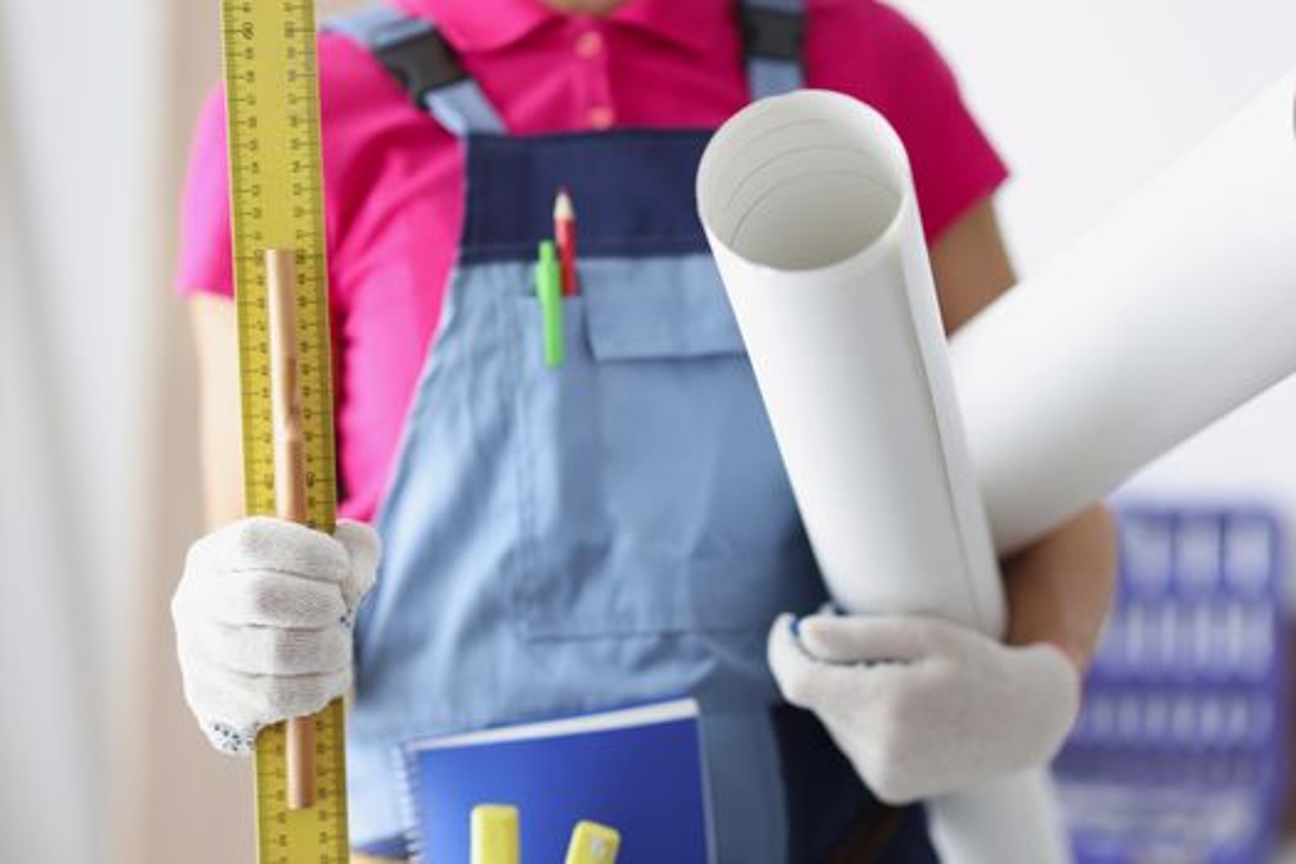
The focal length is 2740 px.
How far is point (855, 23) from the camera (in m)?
1.548
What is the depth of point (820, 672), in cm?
137.8
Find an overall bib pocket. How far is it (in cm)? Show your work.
Pixel: (650, 462)
Endpoints: (625, 260), (665, 630)
Size in pixels = sqrt((665 - 625)**2 + (630 - 260)**2) = 372 px
True size ~ 20.0 cm
Depth = focal length * true size / size in pixels = 2740 * 20.0 / 372 = 147.3 cm
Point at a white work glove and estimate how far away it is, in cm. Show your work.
Pixel: (926, 699)
Endpoints: (771, 665), (1070, 726)
Size in pixels = sqrt((1070 - 771)**2 + (726 - 665)**2) = 305 px
True size ~ 15.5 cm
Depth = focal length * true size / size in pixels = 2740 * 15.5 / 305 = 139.2 cm
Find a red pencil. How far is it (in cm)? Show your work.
Pixel: (566, 240)
Endpoints: (561, 188), (571, 294)
Size in pixels = sqrt((571 - 561)**2 + (294 - 188)**2) = 106 px
True size ~ 5.7 cm
Depth = focal length * true size / size in pixels = 2740 * 5.7 / 106 = 147.3 cm
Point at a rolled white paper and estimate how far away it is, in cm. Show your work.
Pixel: (852, 354)
Endpoints: (773, 102), (931, 610)
Size in pixels = sqrt((931 - 773)**2 + (610 - 102)**2) = 532 px
True size ~ 25.2 cm
Depth = focal length * true size / size in pixels = 2740 * 25.2 / 532 = 129.8 cm
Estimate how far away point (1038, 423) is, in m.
1.403
